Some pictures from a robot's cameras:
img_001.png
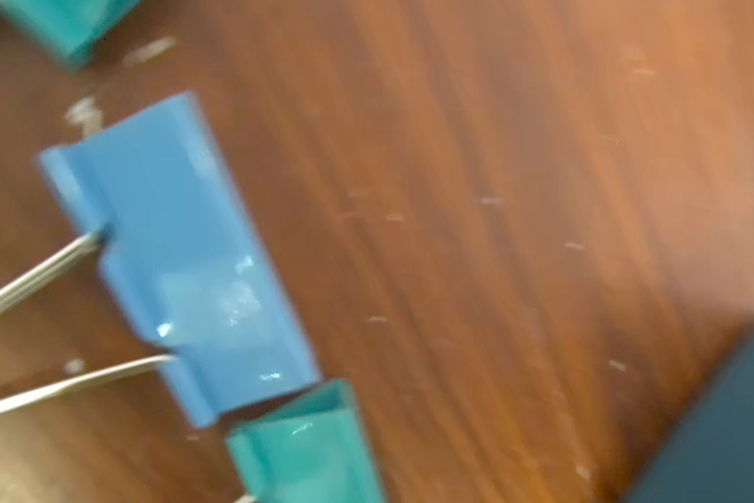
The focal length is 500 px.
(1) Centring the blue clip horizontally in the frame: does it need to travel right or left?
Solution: right
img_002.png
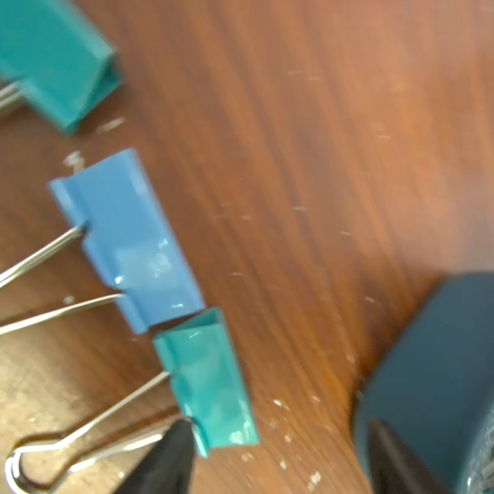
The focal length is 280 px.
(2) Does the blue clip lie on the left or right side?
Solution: left
